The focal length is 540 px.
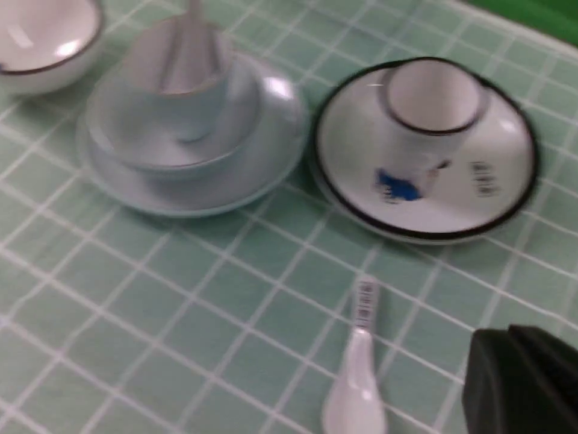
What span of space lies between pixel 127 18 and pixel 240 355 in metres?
0.36

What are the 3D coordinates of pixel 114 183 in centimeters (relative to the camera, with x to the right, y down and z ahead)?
(-13.4, -2.6, 42.5)

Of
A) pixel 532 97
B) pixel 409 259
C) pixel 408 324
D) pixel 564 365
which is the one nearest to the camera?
pixel 564 365

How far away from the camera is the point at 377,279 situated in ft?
1.33

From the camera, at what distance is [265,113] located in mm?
472

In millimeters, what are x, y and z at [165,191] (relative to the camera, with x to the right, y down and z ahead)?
(-95, -20, 425)

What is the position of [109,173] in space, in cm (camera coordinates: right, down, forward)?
(-13.9, -3.3, 43.1)

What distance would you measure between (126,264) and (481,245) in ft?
0.89

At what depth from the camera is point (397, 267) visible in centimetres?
41.3

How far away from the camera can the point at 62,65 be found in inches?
17.29

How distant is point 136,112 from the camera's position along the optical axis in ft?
1.48

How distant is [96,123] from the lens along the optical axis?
0.43 meters

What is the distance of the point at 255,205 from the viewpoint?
0.44 m

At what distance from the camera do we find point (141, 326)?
0.38 metres

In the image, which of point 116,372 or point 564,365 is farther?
point 116,372

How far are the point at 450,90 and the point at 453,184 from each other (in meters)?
0.08

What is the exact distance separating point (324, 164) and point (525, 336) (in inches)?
13.41

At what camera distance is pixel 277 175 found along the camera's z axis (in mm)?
431

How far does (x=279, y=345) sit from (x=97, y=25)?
302 millimetres

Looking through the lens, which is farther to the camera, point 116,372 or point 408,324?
point 408,324

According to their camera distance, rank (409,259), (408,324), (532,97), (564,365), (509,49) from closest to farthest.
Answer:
(564,365) < (408,324) < (409,259) < (532,97) < (509,49)

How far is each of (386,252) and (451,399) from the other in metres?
0.12
